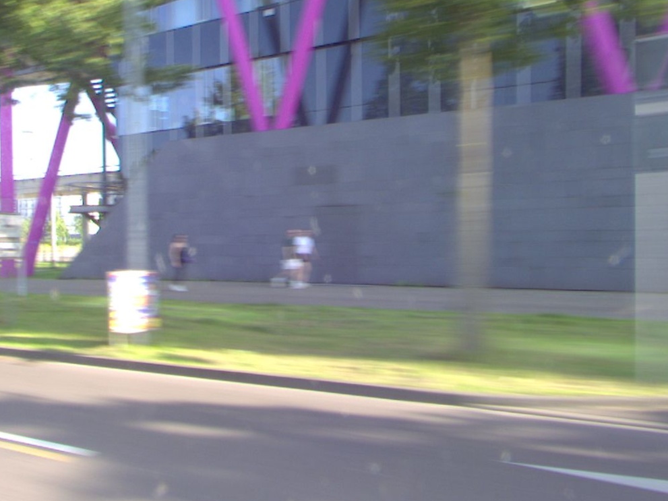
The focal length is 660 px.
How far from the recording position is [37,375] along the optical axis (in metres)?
8.17

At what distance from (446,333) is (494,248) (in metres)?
8.18

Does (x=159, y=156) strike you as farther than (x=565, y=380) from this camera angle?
Yes

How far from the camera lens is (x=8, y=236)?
477 inches

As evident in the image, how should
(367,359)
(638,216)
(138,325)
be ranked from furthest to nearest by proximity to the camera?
(638,216)
(138,325)
(367,359)

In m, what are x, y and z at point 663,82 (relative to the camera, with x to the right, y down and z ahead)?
(3.42, -1.69, 7.39)

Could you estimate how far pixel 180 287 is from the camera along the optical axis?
19642 millimetres

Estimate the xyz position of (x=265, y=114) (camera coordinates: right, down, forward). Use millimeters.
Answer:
(-2366, -4451, 22525)

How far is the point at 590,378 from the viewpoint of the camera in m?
7.76

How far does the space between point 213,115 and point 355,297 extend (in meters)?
11.4

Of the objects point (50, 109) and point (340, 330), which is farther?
point (50, 109)

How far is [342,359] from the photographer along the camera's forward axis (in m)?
9.01

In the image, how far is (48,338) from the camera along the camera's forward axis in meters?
10.5

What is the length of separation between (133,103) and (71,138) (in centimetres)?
2354

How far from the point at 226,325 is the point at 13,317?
4251 mm

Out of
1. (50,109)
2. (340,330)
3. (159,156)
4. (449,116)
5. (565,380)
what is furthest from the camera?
(159,156)

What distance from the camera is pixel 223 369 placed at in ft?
26.8

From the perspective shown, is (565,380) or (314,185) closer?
(565,380)

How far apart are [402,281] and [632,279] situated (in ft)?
19.7

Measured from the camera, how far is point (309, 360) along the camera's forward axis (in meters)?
8.83

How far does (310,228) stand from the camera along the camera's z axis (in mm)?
21411

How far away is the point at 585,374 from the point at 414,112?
15.1 m

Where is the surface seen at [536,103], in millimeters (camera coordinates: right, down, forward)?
(5381, -3810, 18616)
